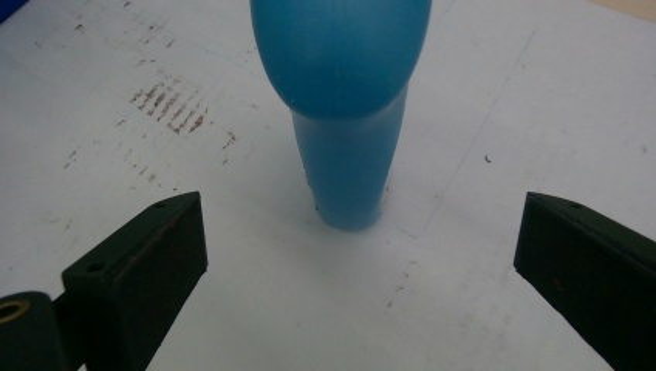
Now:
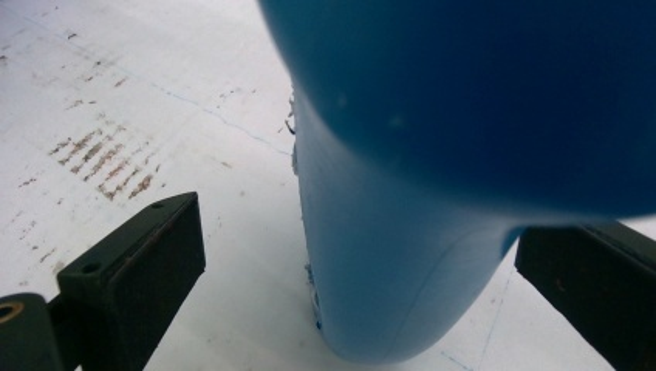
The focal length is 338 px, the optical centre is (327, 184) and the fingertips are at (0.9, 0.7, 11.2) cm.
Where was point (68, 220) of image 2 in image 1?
[152, 148]
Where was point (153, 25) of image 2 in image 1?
out of view
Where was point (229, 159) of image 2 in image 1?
[256, 103]
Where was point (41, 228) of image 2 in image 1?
[136, 153]
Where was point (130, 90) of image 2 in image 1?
[179, 49]
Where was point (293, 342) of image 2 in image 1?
[302, 221]
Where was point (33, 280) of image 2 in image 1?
[137, 186]
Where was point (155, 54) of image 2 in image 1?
[193, 17]
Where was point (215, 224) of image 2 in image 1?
[249, 149]
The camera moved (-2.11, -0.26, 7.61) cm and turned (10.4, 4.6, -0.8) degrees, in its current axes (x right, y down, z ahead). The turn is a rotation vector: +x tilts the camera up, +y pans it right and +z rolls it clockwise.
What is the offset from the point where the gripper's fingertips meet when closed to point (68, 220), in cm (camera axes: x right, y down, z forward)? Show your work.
Same point in image 1: (152, 148)
Lens distortion: small
Without the rotation = (152, 148) rotated by (-10.4, -4.6, 0.8) degrees = (117, 207)
Parallax in x = 117 − 68 = 49 px
Pixels from centre = 117 − 327 = -210 px
Depth = (focal length × move right − pixels from centre × move ahead) / parallax = (338 × (-2.11) − (-210) × 7.61) / 49 = (-713.18 − (-1598.1)) / 49 = 884.92 / 49 = 18.1 cm
Right of the camera = (x − centre x) × depth / focal length = (68 − 327) × 18.1 / 338 = -13.9 cm
Down from the camera = (y − centre y) × depth / focal length = (220 − 184) × 18.1 / 338 = 1.9 cm
From the fingertips = (right, down, depth) − fingertips = (-13.9, 1.9, 18.1) − (0.9, 0.7, 11.2) = (-14.8, 1.2, 6.9) cm
Between the fingers? no
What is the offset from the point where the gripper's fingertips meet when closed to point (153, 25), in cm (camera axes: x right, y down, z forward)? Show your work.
Same point in image 1: out of view, so can't triangulate
Depth by eye ≈ 27.1 cm
Right of the camera ≈ -14.1 cm
Down from the camera ≈ -13.0 cm
From the fingertips = (right, down, depth) − fingertips = (-14.1, -13.0, 27.1) − (0.9, 0.7, 11.2) = (-15.0, -13.7, 15.9) cm
Between the fingers? no
